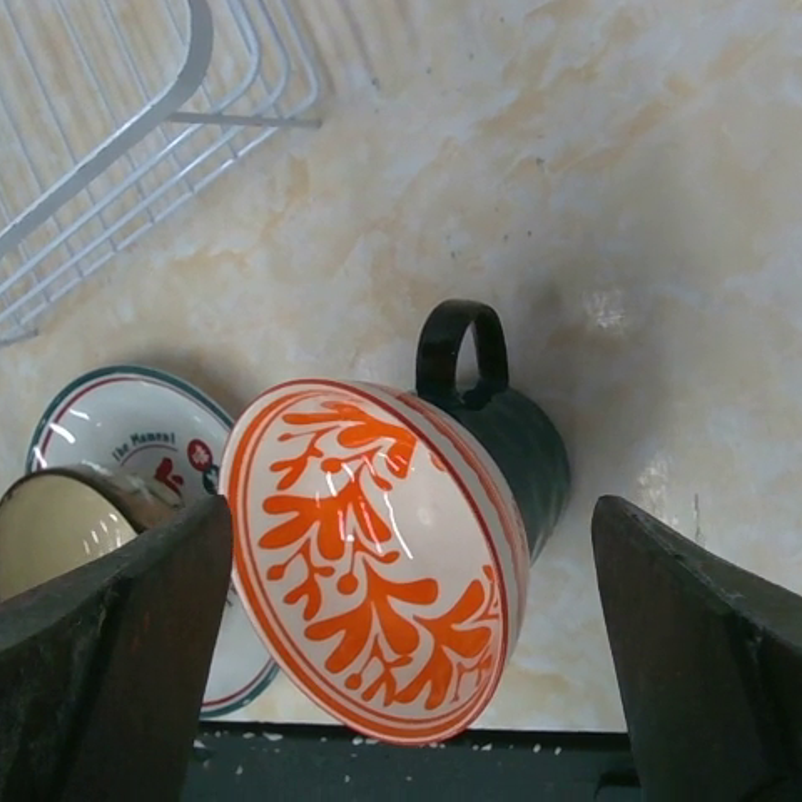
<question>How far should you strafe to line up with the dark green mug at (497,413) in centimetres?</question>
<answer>2.9 right</answer>
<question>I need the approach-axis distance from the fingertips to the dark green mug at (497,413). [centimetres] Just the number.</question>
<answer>9.8</answer>
